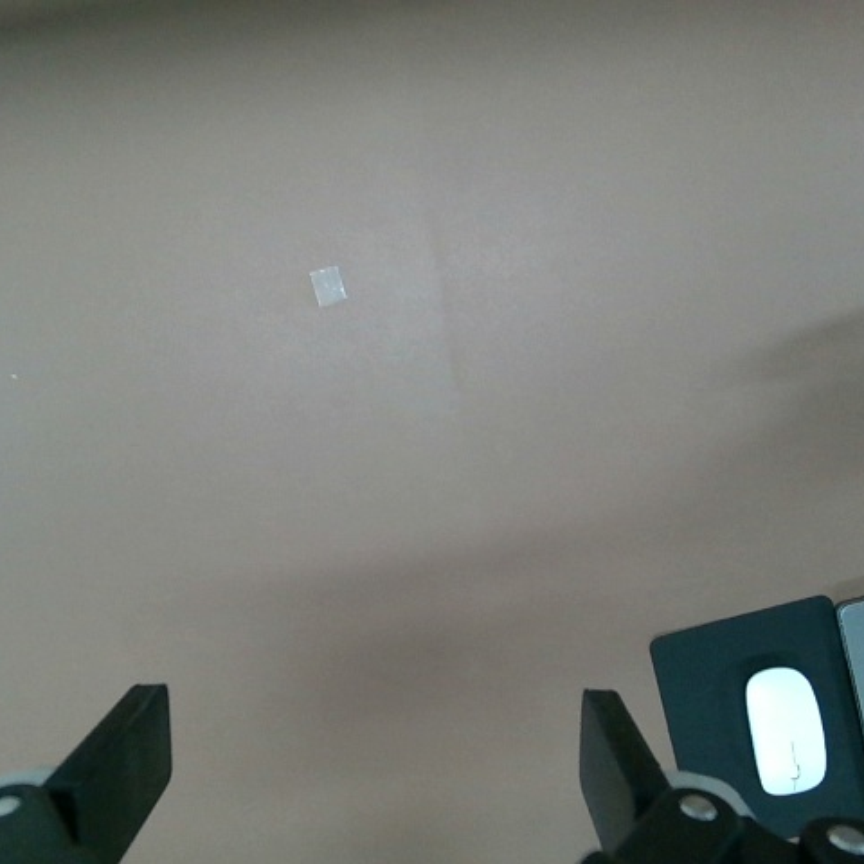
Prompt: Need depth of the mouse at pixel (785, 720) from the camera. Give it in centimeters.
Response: 59.7

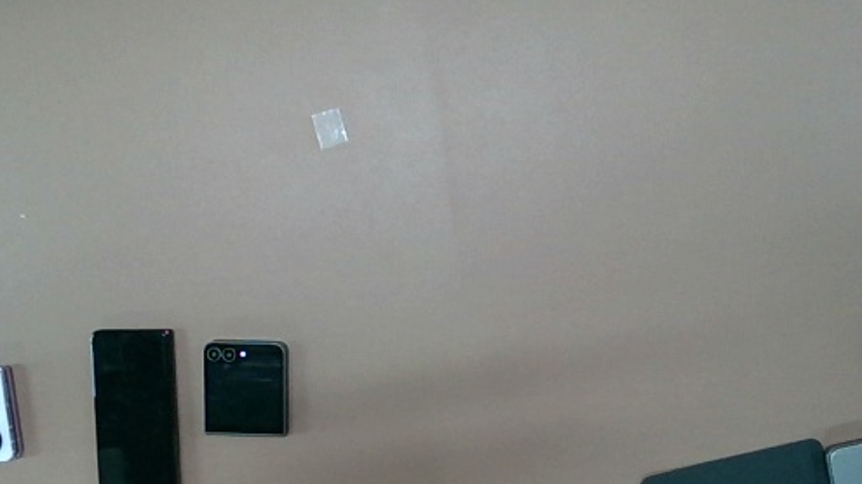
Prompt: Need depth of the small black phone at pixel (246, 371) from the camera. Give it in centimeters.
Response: 59.4

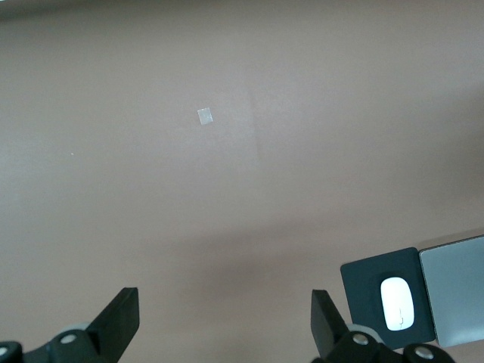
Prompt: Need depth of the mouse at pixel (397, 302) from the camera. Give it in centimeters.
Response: 59.8

